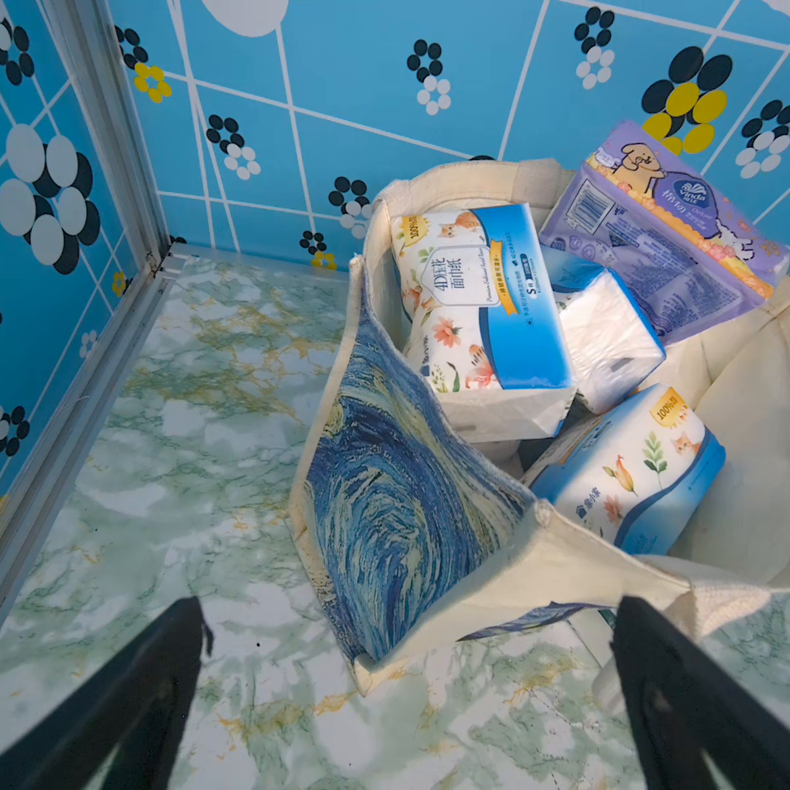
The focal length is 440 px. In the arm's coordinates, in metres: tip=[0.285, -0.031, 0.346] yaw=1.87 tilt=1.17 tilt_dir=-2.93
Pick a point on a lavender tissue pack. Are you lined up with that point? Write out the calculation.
Lavender tissue pack: pixel (640, 218)
Going straight down, the gripper lands at: (316, 726)
Offset right in the picture: about 0.159 m
Offset up in the picture: about 0.227 m
Picture right, in the arm's axes = (cos(yaw), sin(yaw)) = (cos(1.87), sin(1.87)) = (-0.295, 0.956)
Picture up, in the arm's axes = (-sin(yaw), cos(yaw)) = (-0.956, -0.295)
Move = offset right * picture right + offset up * picture up = 0.159 * (-0.295, 0.956) + 0.227 * (-0.956, -0.295) = (-0.264, 0.085) m
Goal = tip + move = (0.285, -0.031) + (-0.264, 0.085) = (0.021, 0.054) m
Distance to move = sqrt((-0.264)^2 + 0.085^2) = 0.277 m
Lined up (within 0.02 m)? 0.277 >= 0.02, so no
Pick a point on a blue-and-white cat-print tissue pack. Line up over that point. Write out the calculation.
Blue-and-white cat-print tissue pack: pixel (486, 349)
Going straight down, the gripper lands at: (316, 726)
Offset right in the picture: about 0.057 m
Offset up in the picture: about 0.134 m
Picture right, in the arm's axes = (cos(yaw), sin(yaw)) = (cos(1.87), sin(1.87)) = (-0.295, 0.956)
Picture up, in the arm's axes = (-sin(yaw), cos(yaw)) = (-0.956, -0.295)
Move = offset right * picture right + offset up * picture up = 0.057 * (-0.295, 0.956) + 0.134 * (-0.956, -0.295) = (-0.145, 0.015) m
Goal = tip + move = (0.285, -0.031) + (-0.145, 0.015) = (0.140, -0.016) m
Distance to move = sqrt((-0.145)^2 + 0.015^2) = 0.146 m
Lined up before the move (within 0.02 m)? 0.146 >= 0.02, so no
